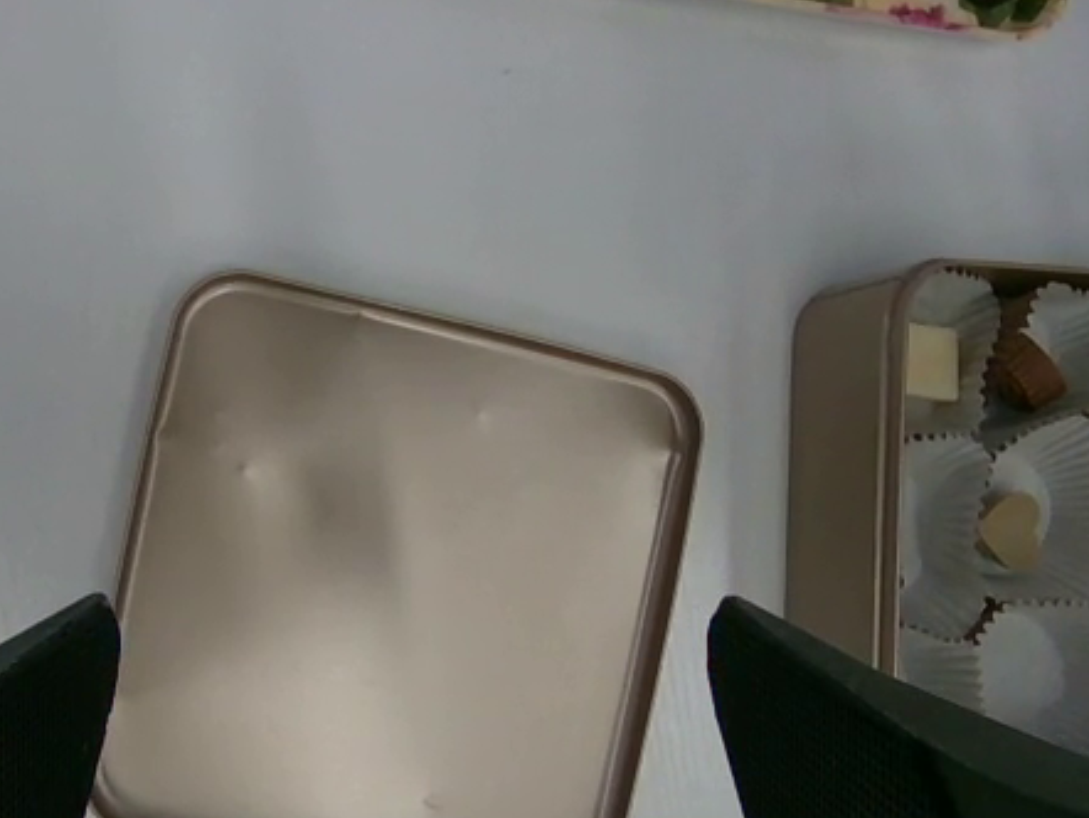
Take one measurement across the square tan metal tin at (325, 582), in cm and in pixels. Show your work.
True size ≈ 19.0 cm
Endpoints: (130, 543), (661, 649)
Apparent size = √((661 − 130)² + (649 − 543)²) = 541 px
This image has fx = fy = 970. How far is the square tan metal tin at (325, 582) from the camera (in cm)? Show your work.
Depth = focal length × true size ÷ apparent size = 970 × 19.0 ÷ 541 = 34.1 cm
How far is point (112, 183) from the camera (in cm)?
30.6
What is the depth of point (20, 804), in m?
0.114
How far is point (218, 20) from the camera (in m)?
0.311
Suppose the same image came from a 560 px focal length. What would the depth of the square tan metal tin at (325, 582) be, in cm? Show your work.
Depth = focal length × true size ÷ apparent size = 560 × 19.0 ÷ 541 = 19.7 cm
